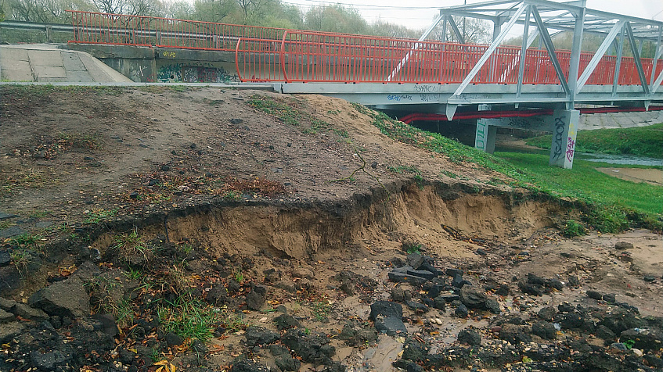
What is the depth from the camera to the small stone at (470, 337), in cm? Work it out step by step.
Edge pixels: (457, 337), (481, 337)
True span parallel to the image plane ≈ 27.8 cm
Apparent span = 481 - 457 = 24 px
Focal length ≈ 440 px
Distance from the camera = focal length × true span / apparent span = 440 × 27.8 / 24 = 509.7 cm
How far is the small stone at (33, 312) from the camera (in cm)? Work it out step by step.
Edge pixels: (14, 306), (48, 319)
True span parallel to the image plane ≈ 32.8 cm
Apparent span = √((48 - 14)² + (319 - 306)²) = 36 px
Distance from the camera = focal length × true span / apparent span = 440 × 32.8 / 36 = 400.9 cm
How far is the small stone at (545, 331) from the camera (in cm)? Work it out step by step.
Edge pixels: (531, 330), (556, 330)
True span parallel to the image plane ≈ 30.2 cm
Apparent span = 556 - 531 = 25 px
Distance from the camera = focal length × true span / apparent span = 440 × 30.2 / 25 = 531.5 cm
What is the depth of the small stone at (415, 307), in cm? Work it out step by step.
Edge pixels: (406, 303), (428, 309)
True span parallel to the image plane ≈ 29.8 cm
Apparent span = √((428 - 406)² + (309 - 303)²) = 23 px
Distance from the camera = focal length × true span / apparent span = 440 × 29.8 / 23 = 570.1 cm
